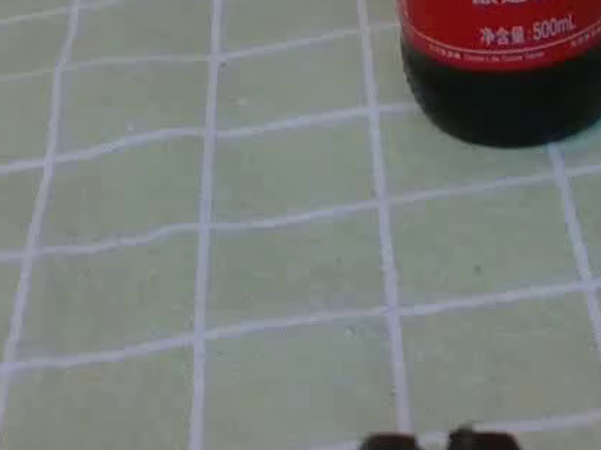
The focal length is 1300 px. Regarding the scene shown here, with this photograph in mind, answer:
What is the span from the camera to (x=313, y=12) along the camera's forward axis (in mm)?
422

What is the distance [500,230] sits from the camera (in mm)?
334

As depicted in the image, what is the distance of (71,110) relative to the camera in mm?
405

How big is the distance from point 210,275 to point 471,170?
0.249 feet

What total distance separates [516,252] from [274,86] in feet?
0.344

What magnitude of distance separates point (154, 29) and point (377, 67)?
8.0 cm

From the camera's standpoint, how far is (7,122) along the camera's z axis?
1.329 feet

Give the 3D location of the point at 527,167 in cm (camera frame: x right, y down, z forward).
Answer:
(6.1, -1.6, 35.0)

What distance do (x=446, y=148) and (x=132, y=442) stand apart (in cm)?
12.0

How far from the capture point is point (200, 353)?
321 millimetres

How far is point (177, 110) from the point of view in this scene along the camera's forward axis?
0.396m

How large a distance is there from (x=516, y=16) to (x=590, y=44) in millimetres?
25

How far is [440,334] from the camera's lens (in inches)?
12.28

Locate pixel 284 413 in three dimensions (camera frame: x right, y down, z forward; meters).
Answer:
(-0.004, 0.044, 0.304)

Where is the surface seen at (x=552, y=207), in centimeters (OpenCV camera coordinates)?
(6.6, -0.5, 33.7)

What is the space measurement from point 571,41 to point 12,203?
16.2cm

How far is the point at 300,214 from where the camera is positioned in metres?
0.352

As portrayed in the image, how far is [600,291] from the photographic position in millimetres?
312
